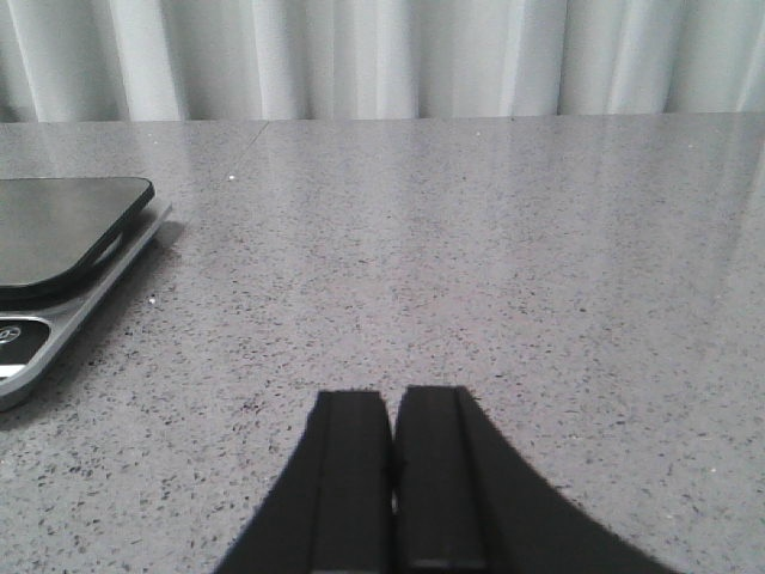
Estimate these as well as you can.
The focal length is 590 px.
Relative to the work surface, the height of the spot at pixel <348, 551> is 10.1 centimetres.
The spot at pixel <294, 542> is 10.2 centimetres above the work surface.
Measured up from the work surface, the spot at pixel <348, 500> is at 9.9 centimetres.
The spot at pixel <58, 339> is 2.0 centimetres above the work surface.
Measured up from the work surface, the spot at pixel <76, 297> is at 2.3 centimetres.
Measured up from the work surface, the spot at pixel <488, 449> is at 9.8 centimetres.
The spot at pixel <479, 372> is 0.0 centimetres above the work surface.
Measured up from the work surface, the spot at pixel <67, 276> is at 3.4 centimetres.
